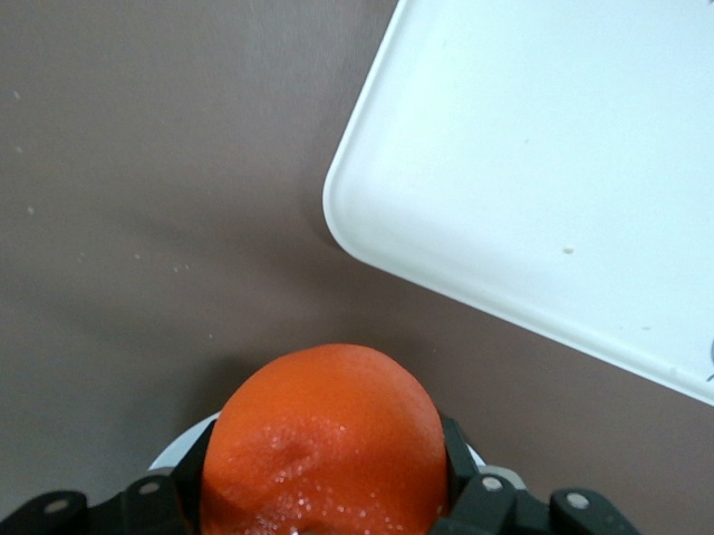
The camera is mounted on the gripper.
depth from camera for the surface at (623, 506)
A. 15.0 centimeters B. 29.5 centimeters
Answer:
B
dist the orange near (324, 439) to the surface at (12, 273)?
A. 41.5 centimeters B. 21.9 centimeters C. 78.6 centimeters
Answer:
B
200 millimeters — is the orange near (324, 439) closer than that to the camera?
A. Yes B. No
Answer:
A
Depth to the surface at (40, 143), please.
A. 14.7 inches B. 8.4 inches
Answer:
B
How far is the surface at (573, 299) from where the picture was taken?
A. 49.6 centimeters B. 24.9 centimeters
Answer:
B
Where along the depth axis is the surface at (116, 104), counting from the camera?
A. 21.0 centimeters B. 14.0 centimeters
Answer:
A
